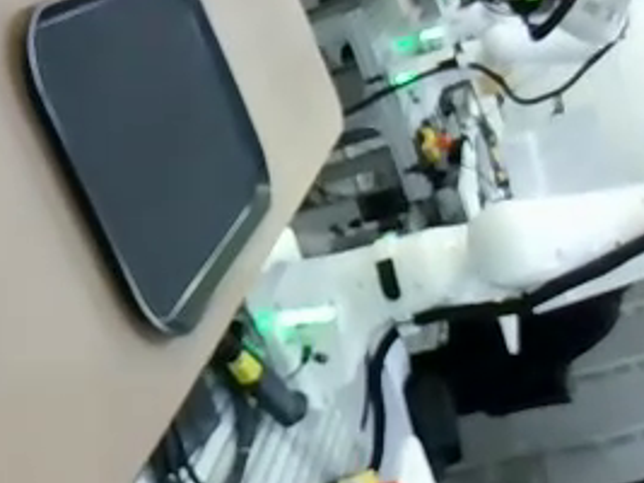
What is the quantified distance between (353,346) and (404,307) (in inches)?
3.71

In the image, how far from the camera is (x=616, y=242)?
1040mm

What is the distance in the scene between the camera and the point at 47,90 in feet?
1.866

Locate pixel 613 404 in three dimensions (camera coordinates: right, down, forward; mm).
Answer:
(1521, 823, 4328)

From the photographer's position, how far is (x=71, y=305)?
0.539m

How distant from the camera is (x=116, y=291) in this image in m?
0.592

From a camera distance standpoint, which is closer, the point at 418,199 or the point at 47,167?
the point at 47,167

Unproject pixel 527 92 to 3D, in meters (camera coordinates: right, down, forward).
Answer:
(0.637, -0.452, 2.636)

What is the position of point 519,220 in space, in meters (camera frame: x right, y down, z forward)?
(0.243, -0.025, 1.058)

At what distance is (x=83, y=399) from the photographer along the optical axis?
20.66 inches

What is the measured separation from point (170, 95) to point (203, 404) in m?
0.355

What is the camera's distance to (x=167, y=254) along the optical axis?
2.196 ft

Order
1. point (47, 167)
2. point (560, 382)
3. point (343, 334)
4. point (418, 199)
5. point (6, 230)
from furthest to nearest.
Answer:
point (560, 382) → point (418, 199) → point (343, 334) → point (47, 167) → point (6, 230)

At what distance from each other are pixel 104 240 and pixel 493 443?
4209 millimetres

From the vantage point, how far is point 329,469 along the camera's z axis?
1.265m

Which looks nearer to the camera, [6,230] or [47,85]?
[6,230]

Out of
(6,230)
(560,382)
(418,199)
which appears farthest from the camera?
(560,382)

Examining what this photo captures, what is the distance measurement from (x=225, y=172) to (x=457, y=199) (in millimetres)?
1975

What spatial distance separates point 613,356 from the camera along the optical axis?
461.4cm

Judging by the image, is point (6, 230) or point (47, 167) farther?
point (47, 167)

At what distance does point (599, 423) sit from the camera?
14.008 ft

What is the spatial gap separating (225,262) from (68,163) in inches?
8.54

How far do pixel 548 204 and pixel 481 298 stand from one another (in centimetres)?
14.8
